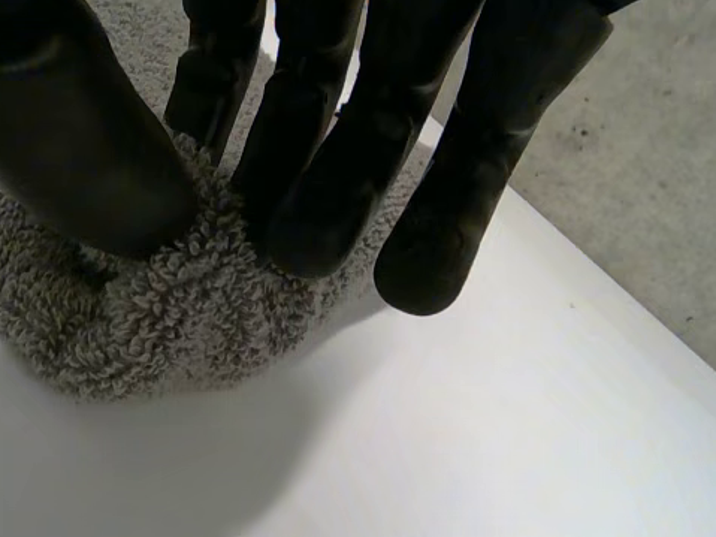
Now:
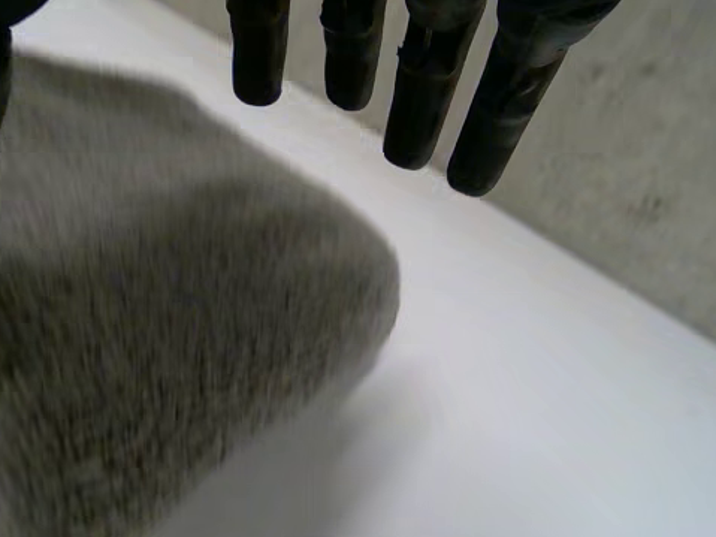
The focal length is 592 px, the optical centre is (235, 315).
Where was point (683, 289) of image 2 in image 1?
[592, 220]
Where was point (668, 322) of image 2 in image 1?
[573, 249]
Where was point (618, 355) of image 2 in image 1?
[520, 264]
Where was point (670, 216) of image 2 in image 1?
[593, 146]
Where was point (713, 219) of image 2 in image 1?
[631, 153]
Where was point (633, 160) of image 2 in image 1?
[570, 86]
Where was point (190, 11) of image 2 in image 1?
out of view
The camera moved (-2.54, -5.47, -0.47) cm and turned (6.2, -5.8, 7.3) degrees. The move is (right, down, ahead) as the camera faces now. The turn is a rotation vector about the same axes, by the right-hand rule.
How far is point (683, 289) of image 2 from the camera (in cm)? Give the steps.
In image 1: (592, 220)
Lens distortion: too large to triangulate
Depth ≈ 53.7 cm
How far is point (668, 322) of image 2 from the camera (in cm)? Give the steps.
In image 1: (573, 249)
Lens distortion: small
Corrected for the turn = (573, 249) rotated by (-6.2, 5.8, -7.3) degrees = (645, 262)
Shift in y = 262 - 322 = -60 px
Pixels from centre = 262 - 315 = -53 px
Depth = (focal length × move down - pixels from centre × move ahead) / shift = (592 × (-5.47) - (-53) × (-0.47)) / (-60) = (-3238.24 - 24.91) / (-60) = -3263.15 / (-60) = 54.4 cm
